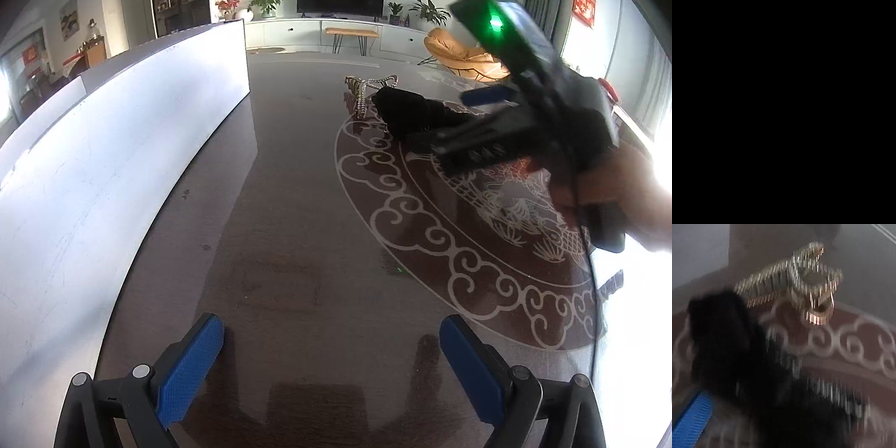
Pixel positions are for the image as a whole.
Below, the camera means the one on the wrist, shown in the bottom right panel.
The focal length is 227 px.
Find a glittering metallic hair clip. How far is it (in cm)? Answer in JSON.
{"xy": [802, 284], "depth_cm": 14.0}
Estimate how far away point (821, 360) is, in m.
0.146
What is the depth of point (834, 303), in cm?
17.7
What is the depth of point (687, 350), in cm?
12.4
